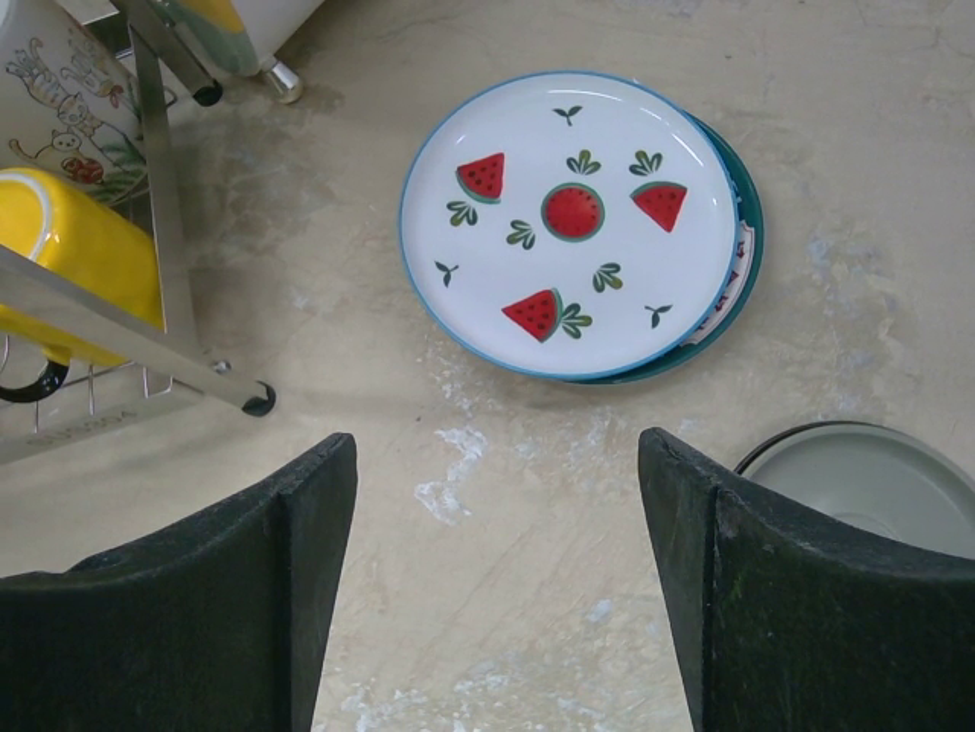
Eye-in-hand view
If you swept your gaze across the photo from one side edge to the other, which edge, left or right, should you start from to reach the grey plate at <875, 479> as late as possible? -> left
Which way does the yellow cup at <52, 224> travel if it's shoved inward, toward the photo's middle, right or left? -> right
